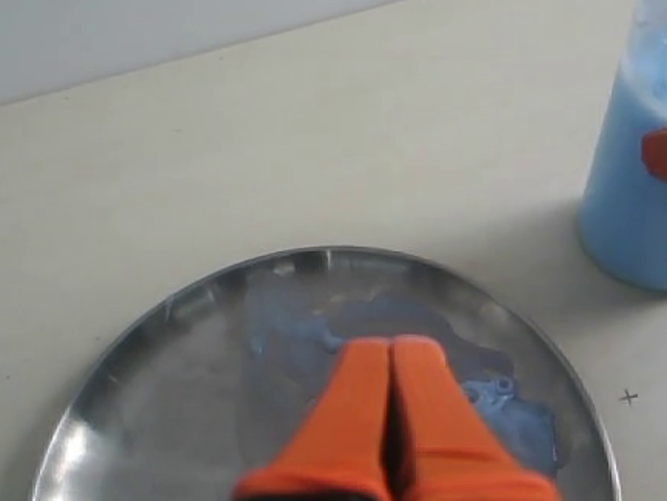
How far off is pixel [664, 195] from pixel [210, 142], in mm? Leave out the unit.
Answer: 300
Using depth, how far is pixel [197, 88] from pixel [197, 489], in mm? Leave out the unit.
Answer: 308
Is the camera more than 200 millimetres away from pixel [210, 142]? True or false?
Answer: true
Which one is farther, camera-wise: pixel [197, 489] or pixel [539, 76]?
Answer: pixel [539, 76]
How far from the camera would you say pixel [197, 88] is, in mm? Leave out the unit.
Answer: 567
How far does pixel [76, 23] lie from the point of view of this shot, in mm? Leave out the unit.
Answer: 540
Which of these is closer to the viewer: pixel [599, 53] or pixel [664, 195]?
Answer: pixel [664, 195]
